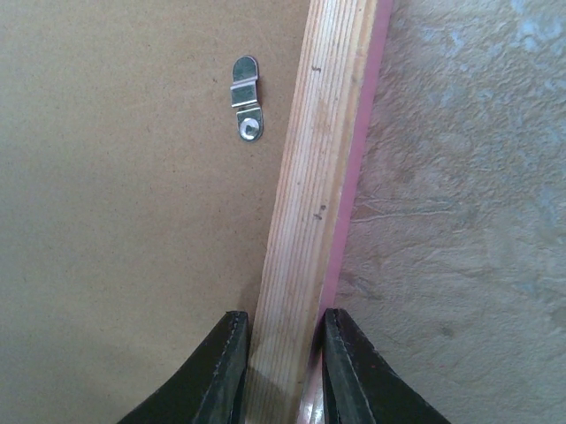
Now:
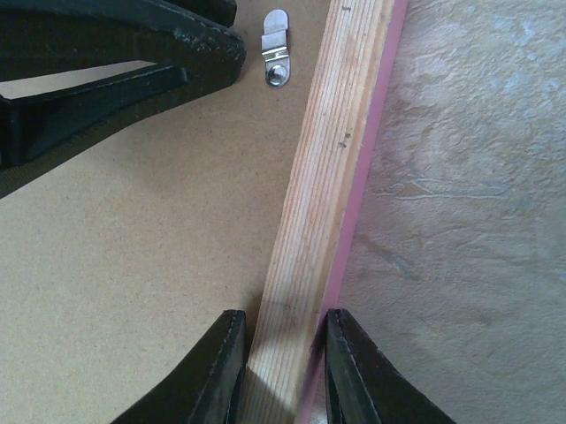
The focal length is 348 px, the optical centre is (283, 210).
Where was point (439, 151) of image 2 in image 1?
[386, 171]
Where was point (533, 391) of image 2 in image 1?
[498, 395]
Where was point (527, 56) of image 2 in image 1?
[459, 68]
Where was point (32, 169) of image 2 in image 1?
moved
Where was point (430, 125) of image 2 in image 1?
[374, 146]
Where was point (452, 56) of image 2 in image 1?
[387, 73]
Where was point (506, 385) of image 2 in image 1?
[473, 392]
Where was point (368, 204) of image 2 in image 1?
hidden
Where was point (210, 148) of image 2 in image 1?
moved
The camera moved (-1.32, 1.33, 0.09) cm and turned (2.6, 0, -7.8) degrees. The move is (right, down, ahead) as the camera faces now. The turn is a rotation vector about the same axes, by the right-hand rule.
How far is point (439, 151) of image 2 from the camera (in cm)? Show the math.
Same point in image 1: (386, 171)
Lens distortion: small
Corrected for the turn = (386, 171) rotated by (-2.6, 0, 7.8) degrees = (389, 201)
Parallax in x = 389 - 439 = -50 px
Pixels from centre = 389 - 283 = 106 px
Depth = (focal length · move right - pixels from centre · move ahead) / parallax = (348 · (-1.32) - 106 · 0.09) / (-50) = (-459.36 - 9.54) / (-50) = -468.9 / (-50) = 9.4 cm
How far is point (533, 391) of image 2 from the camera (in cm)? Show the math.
Same point in image 1: (498, 395)
Lens distortion: small
Corrected for the turn = (498, 395) rotated by (-2.6, 0, 7.8) degrees = (475, 444)
Parallax in x = 475 - 533 = -58 px
Pixels from centre = 475 - 283 = 192 px
Depth = (focal length · move right - pixels from centre · move ahead) / parallax = (348 · (-1.32) - 192 · 0.09) / (-58) = (-459.36 - 17.28) / (-58) = -476.64 / (-58) = 8.2 cm
